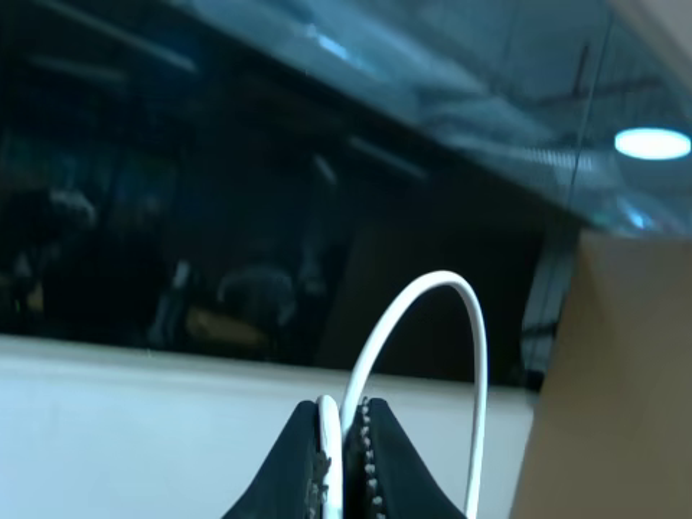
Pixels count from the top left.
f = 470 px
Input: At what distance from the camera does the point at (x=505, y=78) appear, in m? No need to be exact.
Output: 0.78
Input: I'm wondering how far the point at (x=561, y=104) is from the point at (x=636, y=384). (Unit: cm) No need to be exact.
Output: 55
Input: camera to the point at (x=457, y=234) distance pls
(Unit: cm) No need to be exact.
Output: 86
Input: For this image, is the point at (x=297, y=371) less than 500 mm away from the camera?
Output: No.
